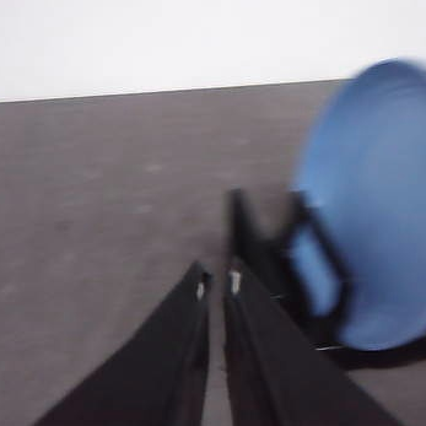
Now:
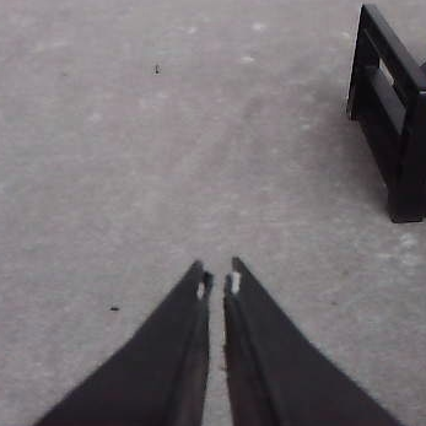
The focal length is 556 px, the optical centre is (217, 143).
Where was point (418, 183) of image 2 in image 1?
hidden
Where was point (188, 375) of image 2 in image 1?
on the gripper
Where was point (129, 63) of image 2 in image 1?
[37, 220]
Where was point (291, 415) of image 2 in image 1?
on the gripper
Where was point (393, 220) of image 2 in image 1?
hidden
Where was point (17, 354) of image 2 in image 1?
out of view
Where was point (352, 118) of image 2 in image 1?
hidden
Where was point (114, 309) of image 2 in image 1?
out of view
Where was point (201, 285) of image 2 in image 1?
on the gripper
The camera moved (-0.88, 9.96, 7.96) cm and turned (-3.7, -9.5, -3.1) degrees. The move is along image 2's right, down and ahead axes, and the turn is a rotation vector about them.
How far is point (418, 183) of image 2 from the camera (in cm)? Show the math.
In image 1: hidden, so can't triangulate
Depth ≈ 29.1 cm
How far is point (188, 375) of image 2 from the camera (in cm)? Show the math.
In image 1: it moves with the camera, so can't triangulate
Depth ≈ 8.2 cm
